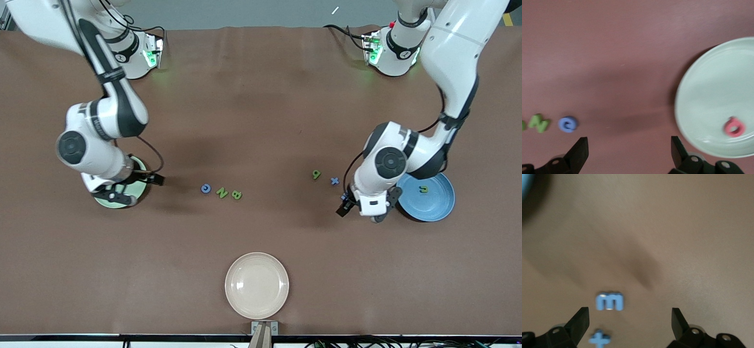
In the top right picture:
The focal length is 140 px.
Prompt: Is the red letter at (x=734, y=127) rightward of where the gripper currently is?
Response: yes

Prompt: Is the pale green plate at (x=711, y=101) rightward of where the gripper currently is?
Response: yes

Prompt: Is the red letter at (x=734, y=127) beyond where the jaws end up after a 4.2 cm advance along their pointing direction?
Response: yes

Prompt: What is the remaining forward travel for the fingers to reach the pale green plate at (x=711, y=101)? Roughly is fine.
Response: That'd be 8 cm.

